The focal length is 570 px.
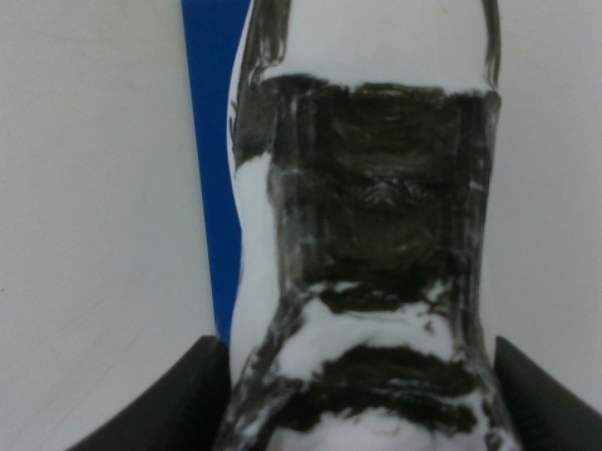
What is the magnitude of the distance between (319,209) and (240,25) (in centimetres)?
12.7

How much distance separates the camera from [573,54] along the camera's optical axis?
0.707ft

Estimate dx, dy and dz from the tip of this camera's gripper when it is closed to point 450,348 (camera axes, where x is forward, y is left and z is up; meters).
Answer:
(-0.040, -0.011, 0.016)

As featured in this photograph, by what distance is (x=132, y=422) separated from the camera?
0.081 m

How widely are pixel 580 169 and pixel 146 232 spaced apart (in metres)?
0.166

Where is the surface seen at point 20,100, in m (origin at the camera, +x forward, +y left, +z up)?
(0.177, 0.086, 0.038)

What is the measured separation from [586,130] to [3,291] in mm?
218

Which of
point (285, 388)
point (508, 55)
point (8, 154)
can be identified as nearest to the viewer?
point (285, 388)

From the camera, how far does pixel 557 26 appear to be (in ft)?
0.700

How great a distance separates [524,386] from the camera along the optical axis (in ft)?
0.305

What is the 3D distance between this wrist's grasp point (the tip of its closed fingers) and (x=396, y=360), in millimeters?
46

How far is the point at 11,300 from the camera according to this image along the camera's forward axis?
18.6 cm

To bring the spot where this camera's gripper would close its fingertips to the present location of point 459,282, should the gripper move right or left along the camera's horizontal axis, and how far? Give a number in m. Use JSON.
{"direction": "right", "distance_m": 0.054}

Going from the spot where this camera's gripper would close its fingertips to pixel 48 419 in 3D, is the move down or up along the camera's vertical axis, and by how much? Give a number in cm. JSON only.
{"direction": "down", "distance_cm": 3.4}

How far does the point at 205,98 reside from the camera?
192 mm

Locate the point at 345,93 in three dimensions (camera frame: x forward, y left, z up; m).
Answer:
(0.085, -0.007, 0.020)

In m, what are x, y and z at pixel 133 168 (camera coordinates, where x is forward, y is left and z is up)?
(0.189, 0.055, 0.019)

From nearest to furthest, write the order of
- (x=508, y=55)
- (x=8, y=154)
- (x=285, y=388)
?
(x=285, y=388), (x=8, y=154), (x=508, y=55)

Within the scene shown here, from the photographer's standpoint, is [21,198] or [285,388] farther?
[21,198]

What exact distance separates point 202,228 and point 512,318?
127 millimetres

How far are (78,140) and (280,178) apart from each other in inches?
4.76

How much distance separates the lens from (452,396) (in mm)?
74

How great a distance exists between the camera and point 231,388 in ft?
0.354

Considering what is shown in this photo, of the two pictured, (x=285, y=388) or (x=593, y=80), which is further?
(x=593, y=80)

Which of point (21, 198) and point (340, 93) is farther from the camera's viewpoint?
point (21, 198)

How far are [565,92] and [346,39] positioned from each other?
0.526 feet

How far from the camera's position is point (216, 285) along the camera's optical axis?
203mm
